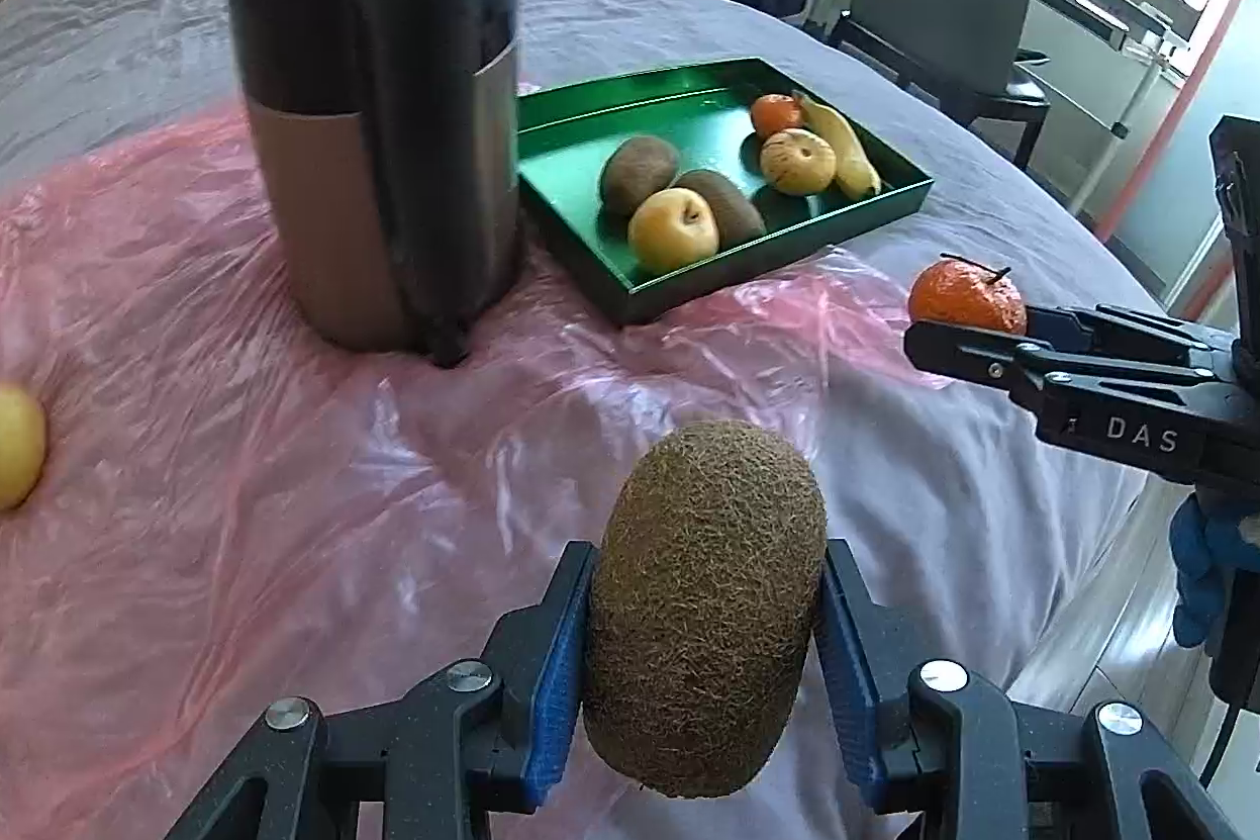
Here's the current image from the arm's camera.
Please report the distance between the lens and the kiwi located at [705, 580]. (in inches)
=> 3.7 in.
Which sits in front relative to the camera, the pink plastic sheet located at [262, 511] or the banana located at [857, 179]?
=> The pink plastic sheet.
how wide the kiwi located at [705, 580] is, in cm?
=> 3.7 cm.
